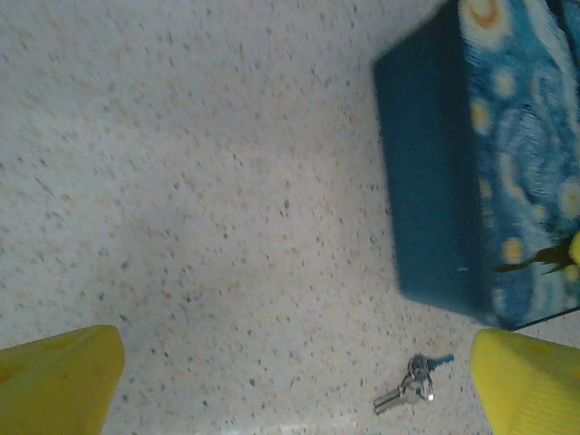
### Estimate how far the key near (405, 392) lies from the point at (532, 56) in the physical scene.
Straight line: 0.215 meters.

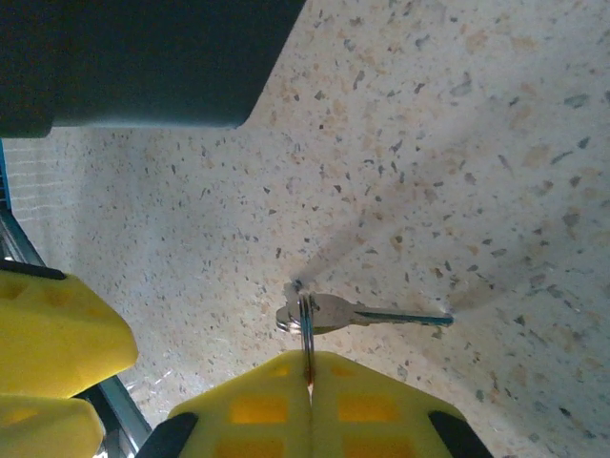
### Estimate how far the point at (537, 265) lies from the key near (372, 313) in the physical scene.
Straight line: 0.045 meters.

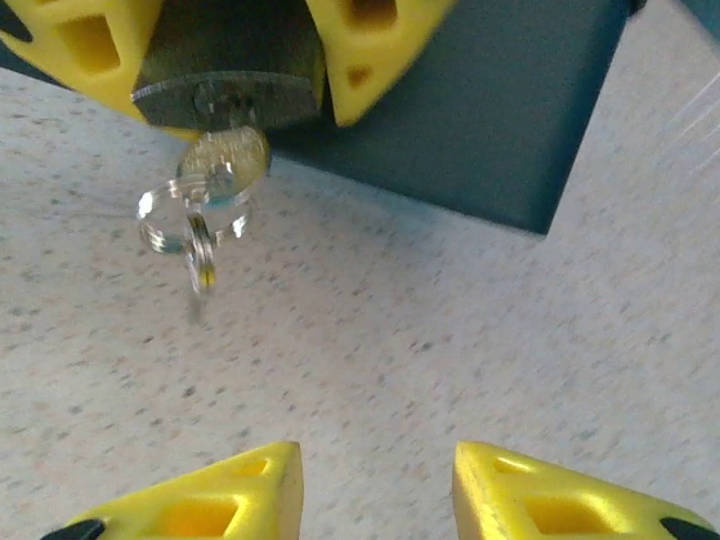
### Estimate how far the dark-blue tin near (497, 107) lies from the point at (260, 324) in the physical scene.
Straight line: 0.142 meters.

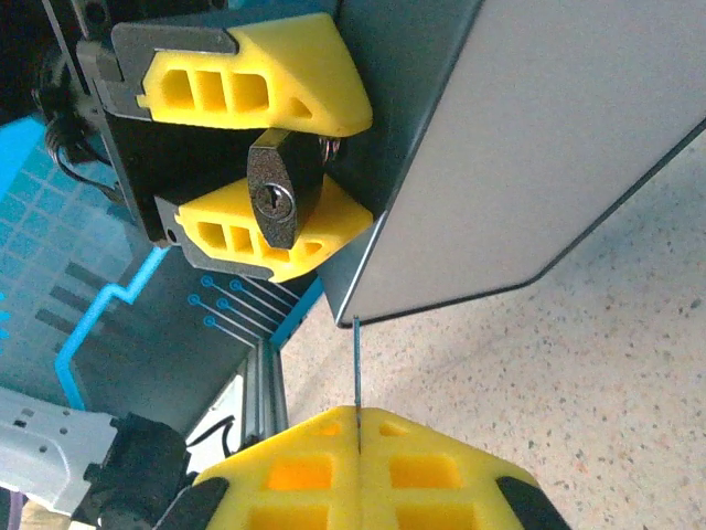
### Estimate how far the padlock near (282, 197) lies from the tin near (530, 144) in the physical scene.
Straight line: 0.074 meters.

